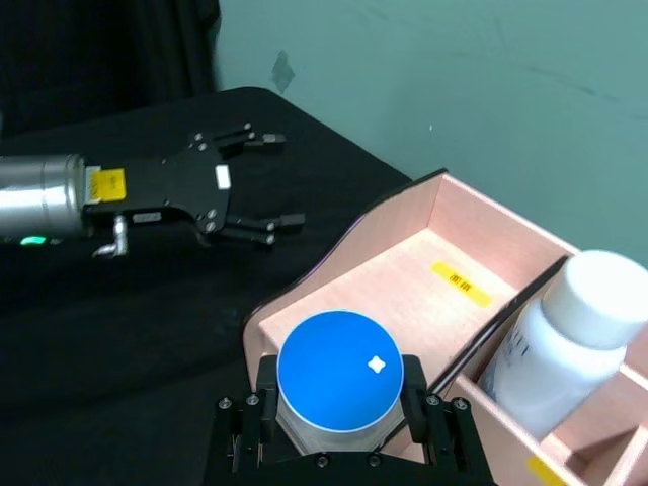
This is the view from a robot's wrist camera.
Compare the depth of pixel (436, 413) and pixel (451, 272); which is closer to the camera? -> Pixel (436, 413)
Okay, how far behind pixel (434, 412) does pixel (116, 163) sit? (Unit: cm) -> 14.4 centimeters
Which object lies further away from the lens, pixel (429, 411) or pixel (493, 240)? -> Pixel (493, 240)
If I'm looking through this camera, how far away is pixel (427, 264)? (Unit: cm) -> 31.2 centimeters
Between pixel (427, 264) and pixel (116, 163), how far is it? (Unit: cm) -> 24.1 centimeters
